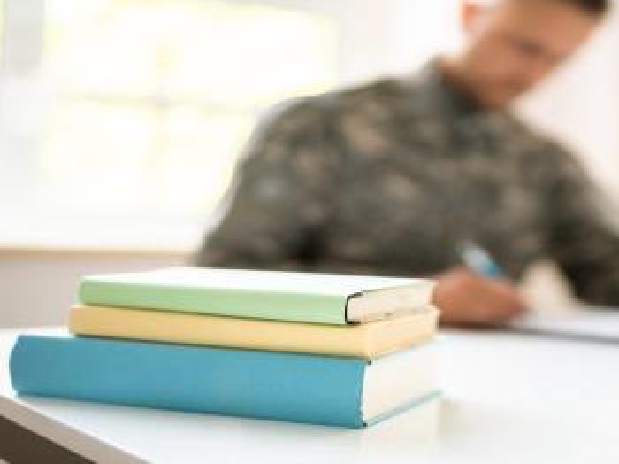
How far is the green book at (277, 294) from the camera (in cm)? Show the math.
Edges: (77, 288), (430, 303)
Real span ~ 23.5 cm
Span in the image = sqrt((430 - 77)**2 + (303 - 288)**2) = 353 px
Focal length ~ 970 px
Distance = focal length * real span / span in the image = 970 * 23.5 / 353 = 64.6 cm
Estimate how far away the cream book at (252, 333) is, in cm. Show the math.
Edges: (68, 330), (435, 333)
Real span ~ 24.0 cm
Span in the image = sqrt((435 - 68)**2 + (333 - 330)**2) = 367 px
Distance = focal length * real span / span in the image = 970 * 24.0 / 367 = 63.4 cm
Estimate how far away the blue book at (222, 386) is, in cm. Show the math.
Edges: (10, 378), (438, 386)
Real span ~ 28.0 cm
Span in the image = sqrt((438 - 10)**2 + (386 - 378)**2) = 428 px
Distance = focal length * real span / span in the image = 970 * 28.0 / 428 = 63.5 cm
